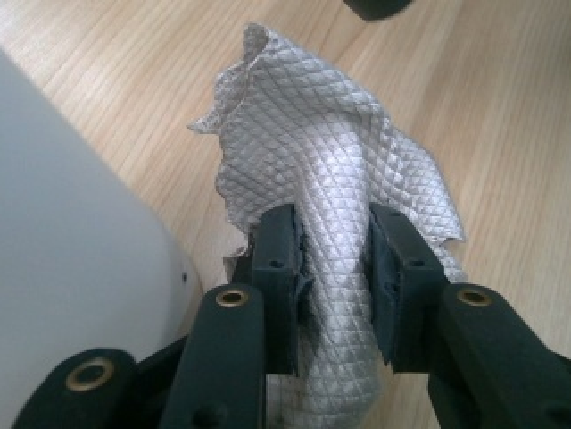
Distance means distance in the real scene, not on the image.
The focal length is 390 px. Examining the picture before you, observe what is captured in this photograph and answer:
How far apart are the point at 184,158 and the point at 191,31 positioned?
0.08 m

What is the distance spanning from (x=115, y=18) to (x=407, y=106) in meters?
0.16

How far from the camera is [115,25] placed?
0.20 m

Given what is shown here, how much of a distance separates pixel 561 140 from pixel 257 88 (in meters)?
0.12

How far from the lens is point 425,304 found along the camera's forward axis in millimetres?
72

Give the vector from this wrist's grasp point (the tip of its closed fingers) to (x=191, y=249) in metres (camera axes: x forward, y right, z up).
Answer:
(0.026, -0.045, -0.005)

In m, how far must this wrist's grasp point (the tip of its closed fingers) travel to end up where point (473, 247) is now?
0.06

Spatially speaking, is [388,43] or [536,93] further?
[388,43]

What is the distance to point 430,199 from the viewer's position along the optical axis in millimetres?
105

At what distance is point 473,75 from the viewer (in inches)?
6.42

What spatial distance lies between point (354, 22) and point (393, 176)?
4.68 inches

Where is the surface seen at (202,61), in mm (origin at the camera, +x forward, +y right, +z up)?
(183, -39, 72)

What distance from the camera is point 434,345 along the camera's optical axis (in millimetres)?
71

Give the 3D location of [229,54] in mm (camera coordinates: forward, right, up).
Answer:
(183, -26, 75)

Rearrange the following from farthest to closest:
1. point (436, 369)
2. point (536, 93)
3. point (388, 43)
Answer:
point (388, 43) → point (536, 93) → point (436, 369)

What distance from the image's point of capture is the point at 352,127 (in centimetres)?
9.6

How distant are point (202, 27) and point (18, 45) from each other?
97mm

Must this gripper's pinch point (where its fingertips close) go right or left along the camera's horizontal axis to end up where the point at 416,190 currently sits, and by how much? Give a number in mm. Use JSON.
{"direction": "right", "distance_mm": 24}

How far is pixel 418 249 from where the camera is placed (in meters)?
0.08

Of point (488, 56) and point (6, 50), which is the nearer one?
point (488, 56)

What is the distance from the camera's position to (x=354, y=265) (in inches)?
3.36

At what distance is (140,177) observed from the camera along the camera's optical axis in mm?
156

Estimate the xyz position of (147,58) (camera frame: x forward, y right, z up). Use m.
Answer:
(0.187, -0.067, 0.075)

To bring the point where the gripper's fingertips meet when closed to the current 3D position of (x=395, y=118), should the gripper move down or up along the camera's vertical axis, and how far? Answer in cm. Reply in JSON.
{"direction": "up", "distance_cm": 4.6}

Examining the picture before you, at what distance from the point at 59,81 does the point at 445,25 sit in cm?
18.4

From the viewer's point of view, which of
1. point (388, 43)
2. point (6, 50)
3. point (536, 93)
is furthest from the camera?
point (6, 50)

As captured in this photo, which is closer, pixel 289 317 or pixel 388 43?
pixel 289 317
